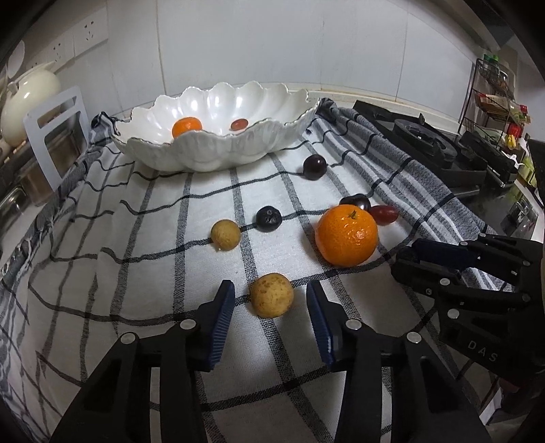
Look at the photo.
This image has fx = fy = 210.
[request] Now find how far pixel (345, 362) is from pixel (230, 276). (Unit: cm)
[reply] 10.0 centimeters
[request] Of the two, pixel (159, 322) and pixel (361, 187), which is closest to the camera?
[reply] Pixel (159, 322)
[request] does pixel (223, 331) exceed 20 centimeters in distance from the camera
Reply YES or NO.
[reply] NO
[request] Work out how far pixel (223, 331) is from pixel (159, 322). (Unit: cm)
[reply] 6.1 centimeters
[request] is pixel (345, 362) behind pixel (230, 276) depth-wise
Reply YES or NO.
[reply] NO
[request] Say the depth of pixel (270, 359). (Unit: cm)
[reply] 10.7 centimeters
